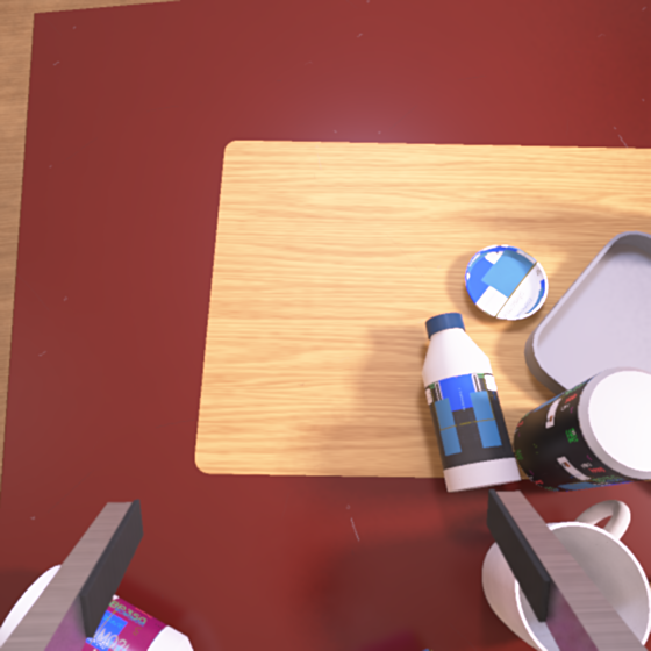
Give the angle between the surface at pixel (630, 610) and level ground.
89 degrees.
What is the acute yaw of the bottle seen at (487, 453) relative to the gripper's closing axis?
83 degrees.
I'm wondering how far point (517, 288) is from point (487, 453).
16.6 centimetres.
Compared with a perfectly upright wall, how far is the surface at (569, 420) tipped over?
0 degrees.
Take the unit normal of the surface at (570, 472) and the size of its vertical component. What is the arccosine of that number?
90 degrees.
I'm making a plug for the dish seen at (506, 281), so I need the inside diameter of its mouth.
6.7 centimetres.
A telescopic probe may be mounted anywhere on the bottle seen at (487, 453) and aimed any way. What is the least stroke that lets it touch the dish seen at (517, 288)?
2.8 centimetres.
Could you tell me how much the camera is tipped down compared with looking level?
69 degrees.
